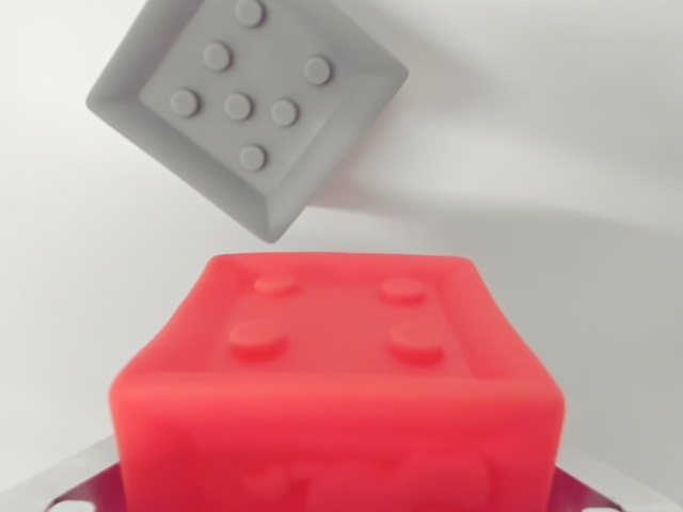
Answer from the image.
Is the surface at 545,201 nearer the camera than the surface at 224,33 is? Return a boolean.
false

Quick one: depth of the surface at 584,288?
197 mm

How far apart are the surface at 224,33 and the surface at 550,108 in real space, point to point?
108 mm

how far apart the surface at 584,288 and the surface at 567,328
16 mm

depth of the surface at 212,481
70 mm

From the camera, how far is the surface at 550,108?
179 mm

